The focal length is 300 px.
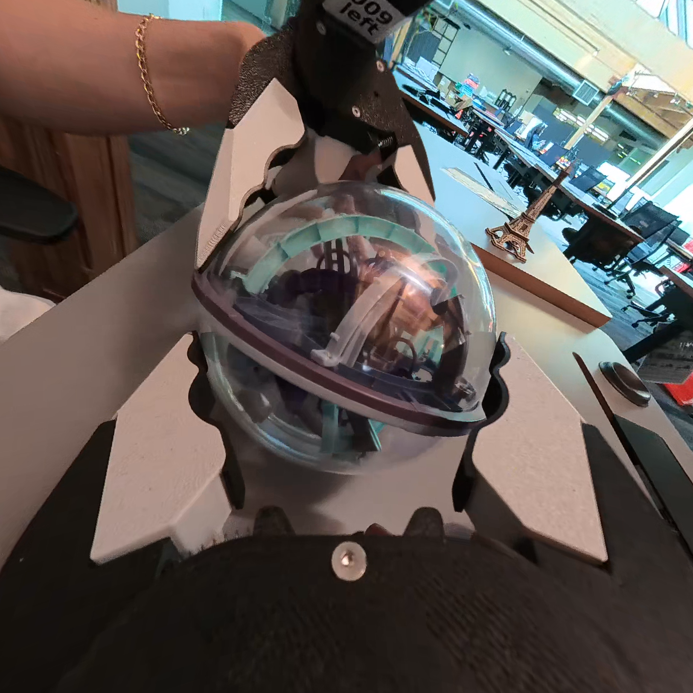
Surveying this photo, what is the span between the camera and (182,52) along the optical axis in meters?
0.23

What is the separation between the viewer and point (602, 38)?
14.974 ft

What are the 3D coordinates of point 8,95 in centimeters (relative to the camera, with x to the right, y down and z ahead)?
(-26.8, -19.8, 24.3)

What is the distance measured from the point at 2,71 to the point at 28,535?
14.13 inches

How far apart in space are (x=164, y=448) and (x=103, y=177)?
2.634ft

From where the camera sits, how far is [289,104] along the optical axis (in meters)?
0.16

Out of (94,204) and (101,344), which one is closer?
(101,344)

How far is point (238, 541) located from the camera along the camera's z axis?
2.06 inches

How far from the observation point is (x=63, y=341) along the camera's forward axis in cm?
18.8

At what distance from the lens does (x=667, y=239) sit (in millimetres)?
3849

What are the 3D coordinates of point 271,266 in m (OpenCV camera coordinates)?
(-0.029, -0.030, 0.116)

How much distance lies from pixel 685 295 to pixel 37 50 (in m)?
2.40

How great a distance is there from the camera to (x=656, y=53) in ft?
14.47

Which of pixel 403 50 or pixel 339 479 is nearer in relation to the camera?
pixel 339 479

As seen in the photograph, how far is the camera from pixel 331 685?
0.123 ft

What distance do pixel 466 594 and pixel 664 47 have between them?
24.833 feet

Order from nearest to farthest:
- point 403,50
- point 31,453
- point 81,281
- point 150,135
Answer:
point 31,453, point 81,281, point 150,135, point 403,50

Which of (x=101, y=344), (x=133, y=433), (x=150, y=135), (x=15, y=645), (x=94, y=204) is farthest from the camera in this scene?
(x=150, y=135)

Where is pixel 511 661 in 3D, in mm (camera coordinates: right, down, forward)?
(22, 42, 39)

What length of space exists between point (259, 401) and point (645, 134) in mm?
7708

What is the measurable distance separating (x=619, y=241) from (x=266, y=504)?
151.82 inches

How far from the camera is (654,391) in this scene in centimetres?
252.2

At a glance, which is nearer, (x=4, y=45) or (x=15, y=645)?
(x=15, y=645)
